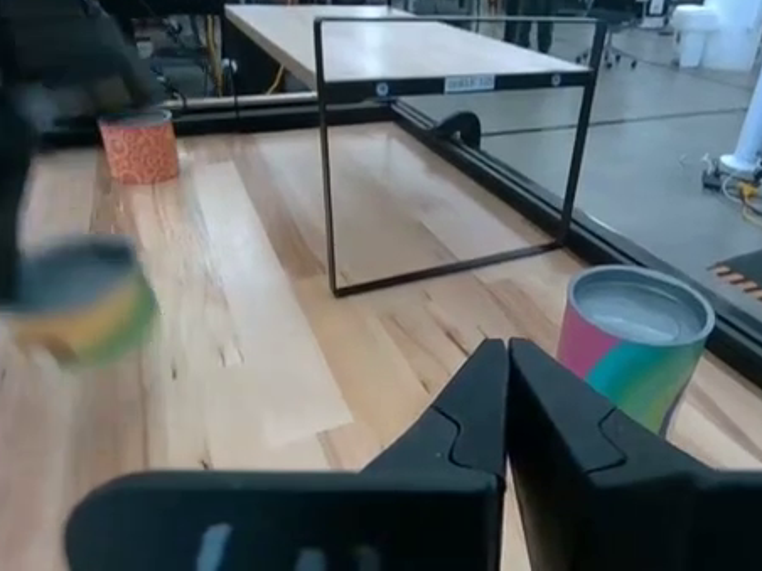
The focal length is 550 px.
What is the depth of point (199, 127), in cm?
66.6
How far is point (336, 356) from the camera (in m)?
0.33
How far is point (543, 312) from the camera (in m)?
0.38
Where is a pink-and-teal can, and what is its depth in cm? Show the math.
Location: (634, 344)
Opposite edges: (565, 311), (694, 370)
Size in pixels = √((694 − 565)² + (370 − 311)²) = 142 px
Actual size ≈ 6.0 cm
Distance = focal length × actual size / size in pixels = 550 × 6.0 / 142 = 23.2 cm
